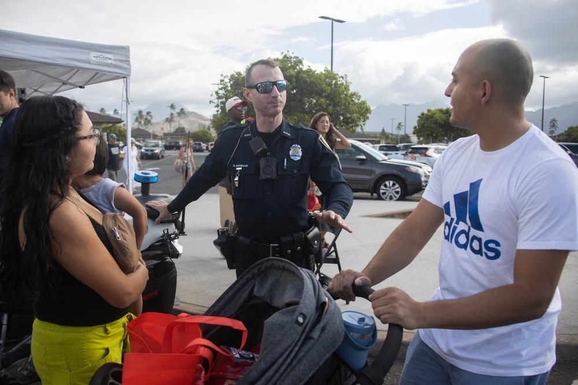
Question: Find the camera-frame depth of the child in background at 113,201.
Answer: 2.26 meters

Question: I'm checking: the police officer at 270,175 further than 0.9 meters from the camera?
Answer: yes

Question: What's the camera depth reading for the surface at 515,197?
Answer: 1.30 meters

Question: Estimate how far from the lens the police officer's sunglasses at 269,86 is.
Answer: 2.17 meters

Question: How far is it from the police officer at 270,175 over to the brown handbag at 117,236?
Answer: 0.74 meters

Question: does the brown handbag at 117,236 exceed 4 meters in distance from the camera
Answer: no

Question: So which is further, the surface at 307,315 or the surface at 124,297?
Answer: the surface at 124,297

